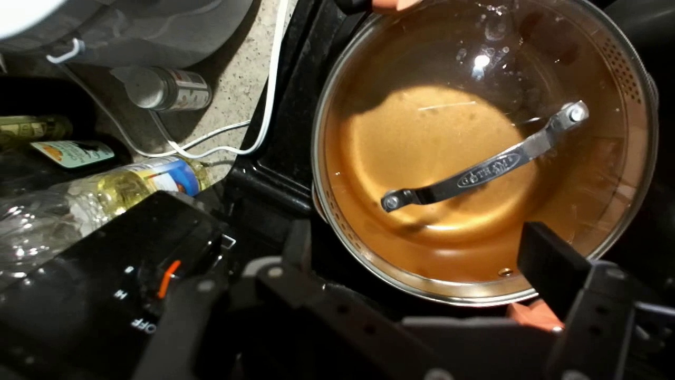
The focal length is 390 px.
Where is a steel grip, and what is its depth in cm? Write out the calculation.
Pixel: (487, 172)
Edge pixels: (388, 212), (588, 112)
Span in the image = √((588 - 388)² + (212 - 112)²) = 224 px
Actual span ≈ 13.5 cm
Distance = focal length · actual span / span in the image = 390 · 13.5 / 224 = 23.5 cm
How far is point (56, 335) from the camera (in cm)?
19.1
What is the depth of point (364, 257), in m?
0.295
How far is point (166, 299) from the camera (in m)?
0.202
